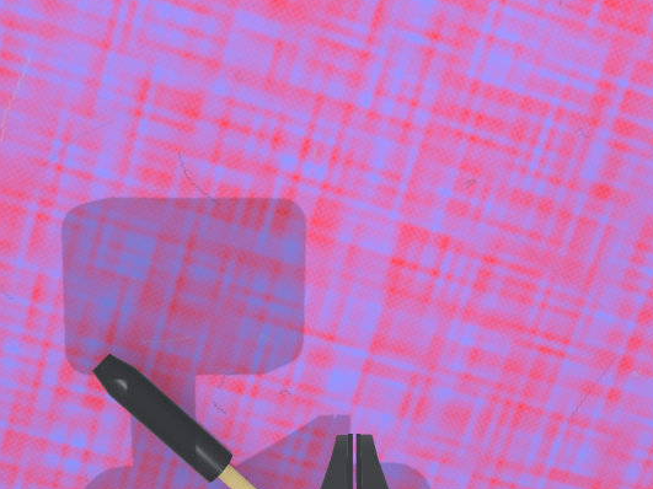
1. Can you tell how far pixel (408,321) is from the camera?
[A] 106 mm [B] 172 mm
B
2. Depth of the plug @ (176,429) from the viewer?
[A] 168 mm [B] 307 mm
A
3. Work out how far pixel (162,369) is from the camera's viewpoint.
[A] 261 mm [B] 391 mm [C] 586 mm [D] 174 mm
D
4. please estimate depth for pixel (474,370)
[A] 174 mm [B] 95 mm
A
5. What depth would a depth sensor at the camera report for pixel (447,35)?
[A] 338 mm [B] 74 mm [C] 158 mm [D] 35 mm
C
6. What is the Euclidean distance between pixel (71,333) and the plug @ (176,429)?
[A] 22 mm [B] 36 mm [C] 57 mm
B
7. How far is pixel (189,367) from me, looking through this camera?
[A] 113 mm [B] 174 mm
B
